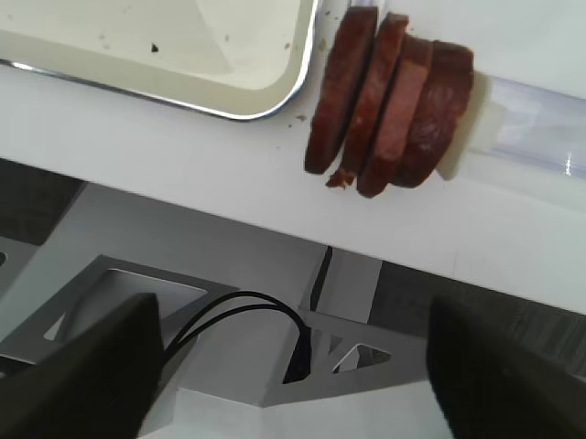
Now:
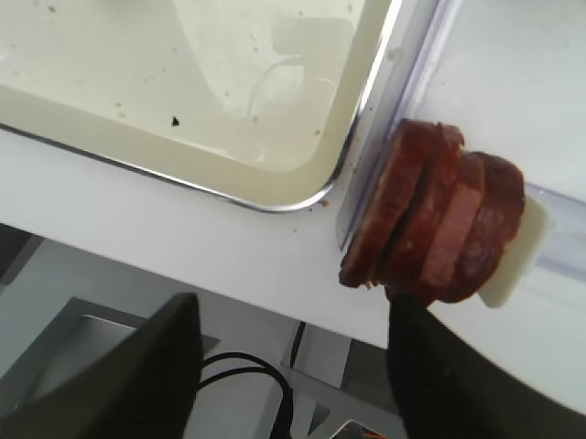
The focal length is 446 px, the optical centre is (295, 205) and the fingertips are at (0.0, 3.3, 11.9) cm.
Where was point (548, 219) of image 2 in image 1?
[491, 89]
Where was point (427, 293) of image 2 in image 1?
[381, 169]
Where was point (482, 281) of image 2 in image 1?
[438, 157]
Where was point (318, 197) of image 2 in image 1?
[288, 100]
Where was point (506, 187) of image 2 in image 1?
[455, 65]
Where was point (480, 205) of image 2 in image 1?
[427, 81]
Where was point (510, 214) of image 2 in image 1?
[459, 89]
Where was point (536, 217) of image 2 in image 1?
[482, 89]
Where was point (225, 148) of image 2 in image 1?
[204, 71]
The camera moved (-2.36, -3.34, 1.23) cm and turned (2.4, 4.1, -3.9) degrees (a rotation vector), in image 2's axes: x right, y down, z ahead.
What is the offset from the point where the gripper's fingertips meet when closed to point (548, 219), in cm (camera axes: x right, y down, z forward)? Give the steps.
In image 1: (491, 89)
Lens distortion: small
Without the rotation = (491, 89) rotated by (-2.4, -4.1, 3.9) degrees = (459, 124)
Parallax in y = 124 − 219 = -95 px
Pixels from centre = 124 − 205 = -81 px
Depth = (focal length × move down − pixels from centre × move ahead) ÷ parallax = (446 × (-3.34) − (-81) × 1.23) ÷ (-95) = (-1489.64 − (-99.63)) ÷ (-95) = -1390.01 ÷ (-95) = 14.6 cm
Right of the camera = (x − centre x) × depth ÷ focal length = (548 − 295) × 14.6 ÷ 446 = 8.3 cm
Down from the camera = (y − centre y) × depth ÷ focal length = (219 − 205) × 14.6 ÷ 446 = 0.5 cm
Offset = (right, down, depth) − fingertips = (8.3, 0.5, 14.6) − (0.0, 3.3, 11.9) = (8.3, -2.8, 2.7) cm
If I closed now, would that point be between the fingertips? no
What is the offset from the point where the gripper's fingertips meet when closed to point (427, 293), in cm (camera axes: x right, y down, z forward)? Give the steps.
In image 1: (381, 169)
Lens distortion: small
Without the rotation = (381, 169) rotated by (-2.4, -4.1, 3.9) degrees = (350, 193)
Parallax in y = 193 − 293 = -100 px
Pixels from centre = 193 − 205 = -12 px
Depth = (focal length × move down − pixels from centre × move ahead) ÷ parallax = (446 × (-3.34) − (-12) × 1.23) ÷ (-100) = (-1489.64 − (-14.76)) ÷ (-100) = -1474.88 ÷ (-100) = 14.7 cm
Right of the camera = (x − centre x) × depth ÷ focal length = (427 − 295) × 14.7 ÷ 446 = 4.4 cm
Down from the camera = (y − centre y) × depth ÷ focal length = (293 − 205) × 14.7 ÷ 446 = 2.9 cm
Offset = (right, down, depth) − fingertips = (4.4, 2.9, 14.7) − (0.0, 3.3, 11.9) = (4.4, -0.4, 2.8) cm
If I closed now, would that point be between the fingertips? no
